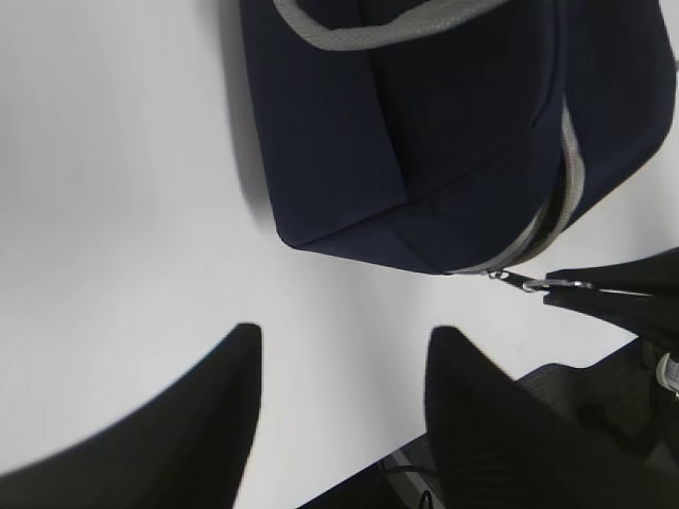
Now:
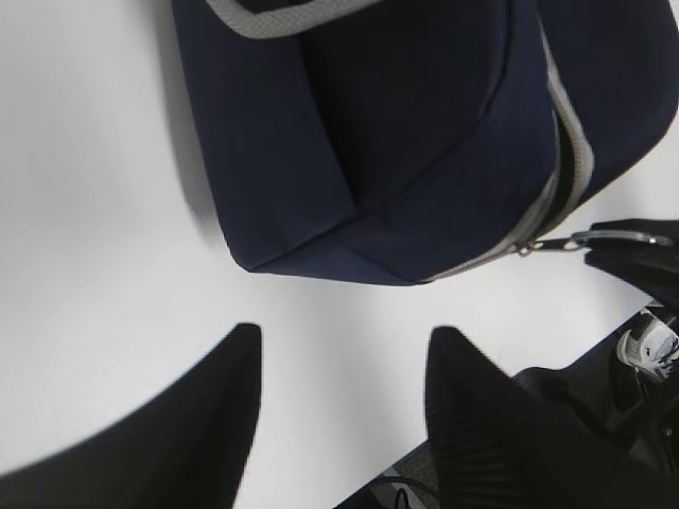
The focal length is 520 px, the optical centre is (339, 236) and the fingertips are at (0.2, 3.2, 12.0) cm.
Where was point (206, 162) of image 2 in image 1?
[260, 152]
